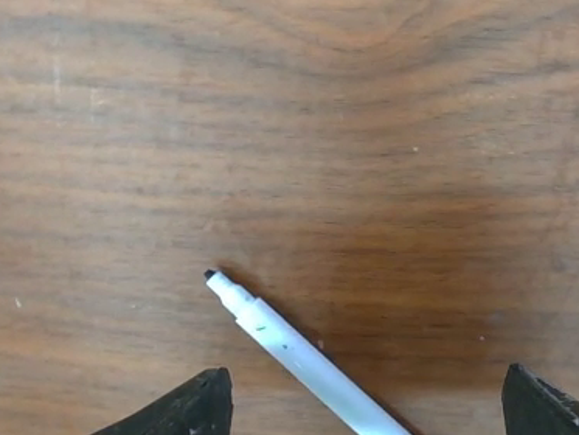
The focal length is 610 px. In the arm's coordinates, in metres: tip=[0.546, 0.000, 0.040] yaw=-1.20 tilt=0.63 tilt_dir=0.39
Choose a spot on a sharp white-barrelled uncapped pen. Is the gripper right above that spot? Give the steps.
Sharp white-barrelled uncapped pen: at (329, 379)
Where the gripper would land: (367, 351)
Error right in the picture ≈ -0.010 m
Error up in the picture ≈ -0.007 m
Picture right, in the arm's axes = (cos(yaw), sin(yaw)) = (cos(-1.20), sin(-1.20)) = (0.362, -0.932)
Picture up, in the arm's axes = (-sin(yaw), cos(yaw)) = (0.932, 0.362)
Move = error right · picture right + error up · picture up = -0.010 · (0.362, -0.932) + (-0.007) · (0.932, 0.362) = (-0.010, 0.007) m
New position = tip + move = (0.546, 0.000) + (-0.010, 0.007) = (0.536, 0.007) m
Distance to move = √((-0.010)² + 0.007²) = 0.012 m
Lined up (within 0.02 m)? 0.012 < 0.02, so yes
